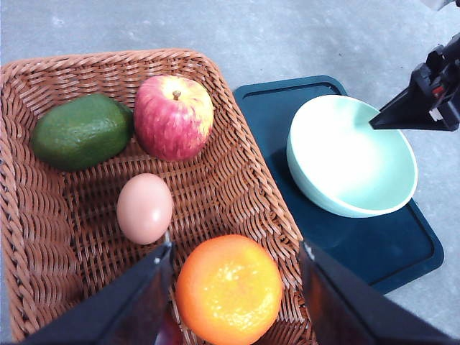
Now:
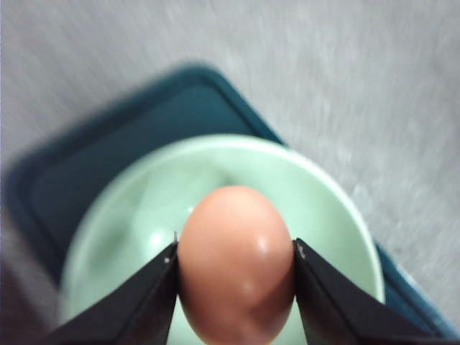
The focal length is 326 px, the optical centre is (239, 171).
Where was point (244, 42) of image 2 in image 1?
[353, 80]
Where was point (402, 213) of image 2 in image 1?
[422, 185]
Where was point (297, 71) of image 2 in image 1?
[378, 103]
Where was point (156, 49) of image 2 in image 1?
[309, 67]
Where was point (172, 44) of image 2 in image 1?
[317, 68]
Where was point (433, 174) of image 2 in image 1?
[442, 175]
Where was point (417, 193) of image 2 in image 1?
[432, 180]
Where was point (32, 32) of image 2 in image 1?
[250, 38]
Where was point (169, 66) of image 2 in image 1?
[314, 77]
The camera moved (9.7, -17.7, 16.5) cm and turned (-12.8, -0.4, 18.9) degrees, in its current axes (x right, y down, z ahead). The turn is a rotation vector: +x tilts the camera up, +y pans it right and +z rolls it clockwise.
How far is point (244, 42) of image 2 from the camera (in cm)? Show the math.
In image 1: (353, 80)
Lens distortion: small
Corrected for the turn = (353, 80) rotated by (12.8, 0.4, -18.9) degrees = (316, -42)
Parallax in y = -42 - 42 = -84 px
Pixels from centre = -42 - 171 = -213 px
Depth = (focal length · move down - pixels from centre · move ahead) / parallax = (326 · (-17.7) - (-213) · 16.5) / (-84) = (-5770.2 - (-3514.5)) / (-84) = -2255.7 / (-84) = 26.9 cm
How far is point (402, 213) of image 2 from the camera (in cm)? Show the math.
In image 1: (422, 185)
Lens distortion: small
Corrected for the turn = (422, 185) rotated by (12.8, 0.4, -18.9) degrees = (414, 49)
Parallax in y = 49 - 213 = -164 px
Pixels from centre = 49 - 171 = -122 px
Depth = (focal length · move down - pixels from centre · move ahead) / parallax = (326 · (-17.7) - (-122) · 16.5) / (-164) = (-5770.2 - (-2013)) / (-164) = -3757.2 / (-164) = 22.9 cm
